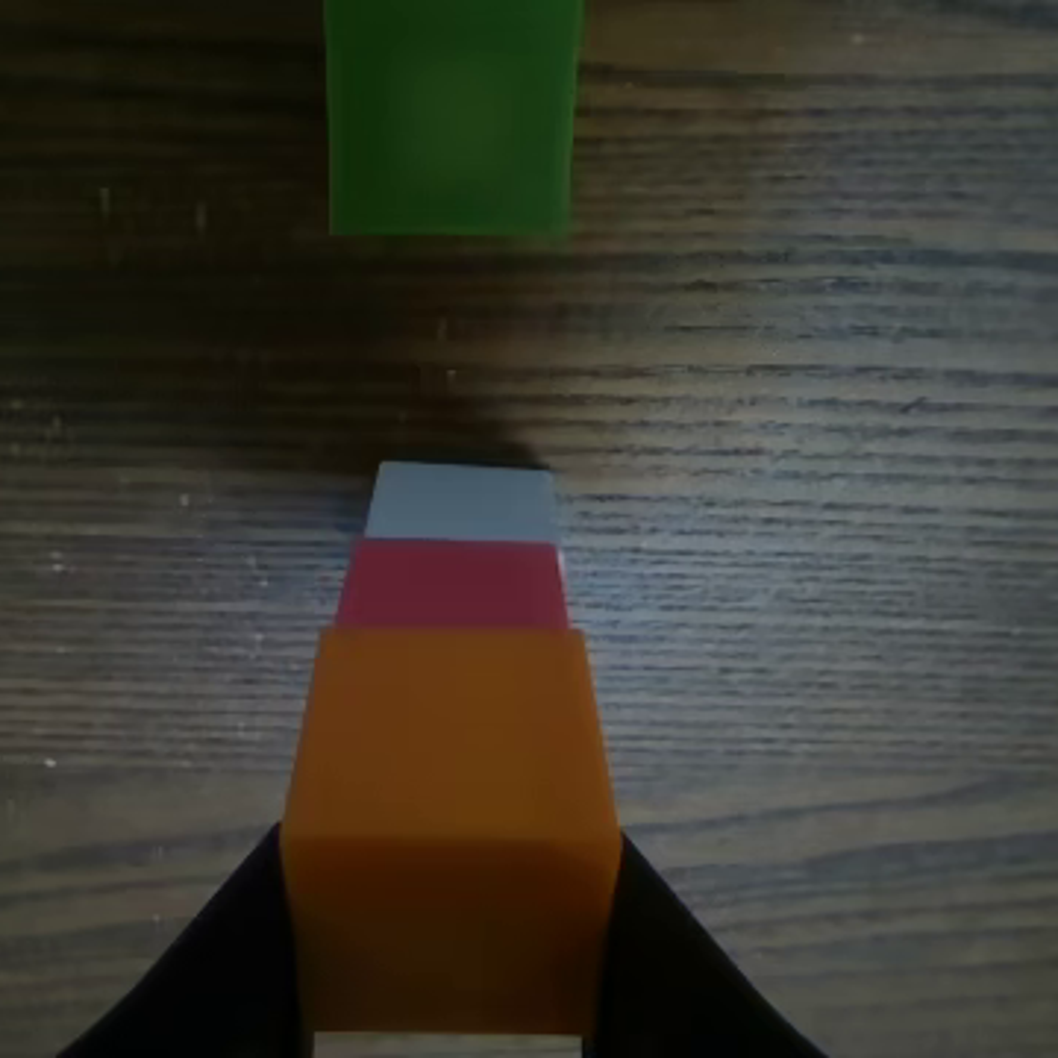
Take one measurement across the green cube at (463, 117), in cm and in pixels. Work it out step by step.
Actual size ≈ 2.5 cm
Opposite edges: (330, 117), (571, 117)
Size in pixels = 571 − 330 = 241 px
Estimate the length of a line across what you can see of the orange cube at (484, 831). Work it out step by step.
Actual size ≈ 2.7 cm
Opposite edges: (283, 831), (618, 831)
Size in pixels = 618 − 283 = 335 px
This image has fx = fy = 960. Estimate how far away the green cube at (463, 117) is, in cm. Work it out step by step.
Depth = focal length × actual size / size in pixels = 960 × 2.5 / 241 = 10.0 cm
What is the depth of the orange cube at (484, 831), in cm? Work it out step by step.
Depth = focal length × actual size / size in pixels = 960 × 2.7 / 335 = 7.7 cm
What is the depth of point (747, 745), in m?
0.165
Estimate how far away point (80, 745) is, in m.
0.169
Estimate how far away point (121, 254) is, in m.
0.131
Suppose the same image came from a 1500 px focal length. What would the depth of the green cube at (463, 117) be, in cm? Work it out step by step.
Depth = focal length × actual size / size in pixels = 1500 × 2.5 / 241 = 15.6 cm
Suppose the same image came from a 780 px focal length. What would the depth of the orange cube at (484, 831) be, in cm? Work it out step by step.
Depth = focal length × actual size / size in pixels = 780 × 2.7 / 335 = 6.3 cm
